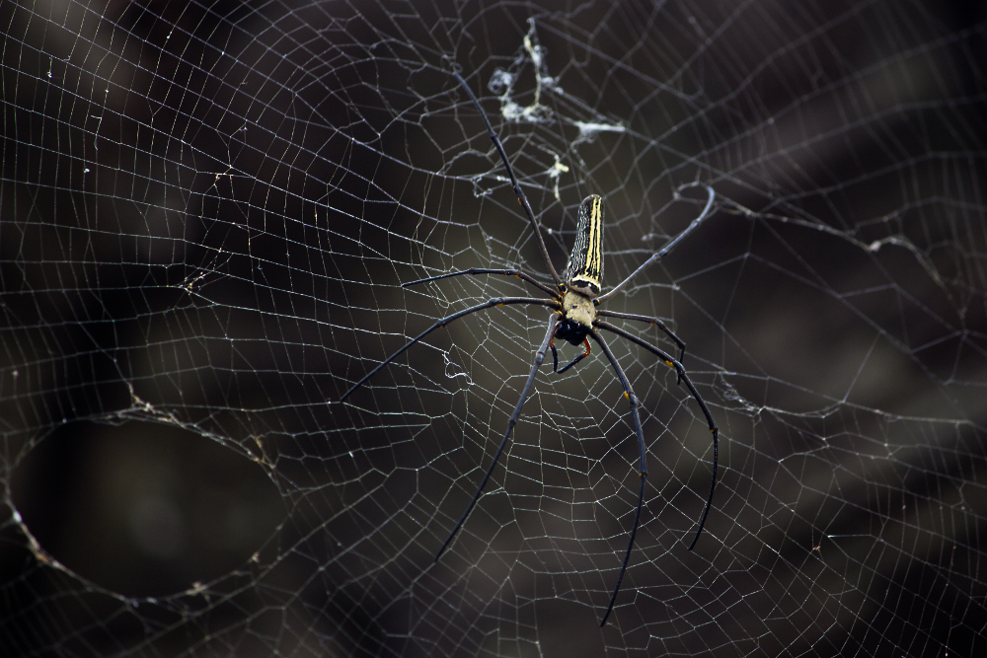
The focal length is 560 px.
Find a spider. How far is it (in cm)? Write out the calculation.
Position in the image: (576, 331)
Edge pixels: (454, 71), (604, 623)
Apparent span = sqrt((604 - 454)^2 + (623 - 71)^2) = 572 px
True span ≈ 15.5 cm
Distance from the camera = focal length * true span / apparent span = 560 * 15.5 / 572 = 15.2 cm
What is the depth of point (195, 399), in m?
0.196
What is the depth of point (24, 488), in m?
0.185
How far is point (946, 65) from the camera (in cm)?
21.6
